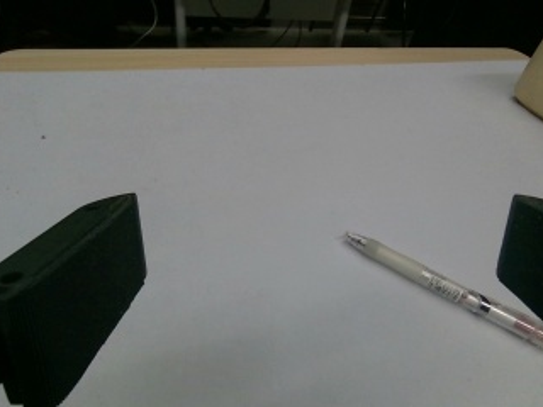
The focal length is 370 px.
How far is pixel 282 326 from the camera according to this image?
201 mm

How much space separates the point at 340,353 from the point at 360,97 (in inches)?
11.33

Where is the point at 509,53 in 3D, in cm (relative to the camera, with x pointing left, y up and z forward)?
(-42.4, 26.7, 62.2)

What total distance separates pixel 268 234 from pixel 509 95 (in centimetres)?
40.0

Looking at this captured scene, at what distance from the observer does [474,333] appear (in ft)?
0.681

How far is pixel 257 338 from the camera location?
19.5 cm

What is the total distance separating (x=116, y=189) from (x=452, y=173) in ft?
0.895

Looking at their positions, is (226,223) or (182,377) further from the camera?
(226,223)

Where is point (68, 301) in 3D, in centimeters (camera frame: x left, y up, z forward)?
(3.4, -1.7, 6.4)

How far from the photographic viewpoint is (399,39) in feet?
7.389

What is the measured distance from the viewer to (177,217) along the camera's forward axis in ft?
0.815

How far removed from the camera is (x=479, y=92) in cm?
44.2

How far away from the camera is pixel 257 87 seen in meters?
0.385

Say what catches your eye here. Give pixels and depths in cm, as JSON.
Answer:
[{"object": "pen", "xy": [455, 292], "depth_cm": 21.5}]

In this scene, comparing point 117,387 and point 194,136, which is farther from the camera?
point 194,136

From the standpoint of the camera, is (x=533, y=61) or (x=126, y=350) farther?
(x=533, y=61)

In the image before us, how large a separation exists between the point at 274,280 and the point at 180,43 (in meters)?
1.659

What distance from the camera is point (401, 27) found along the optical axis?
7.635 ft
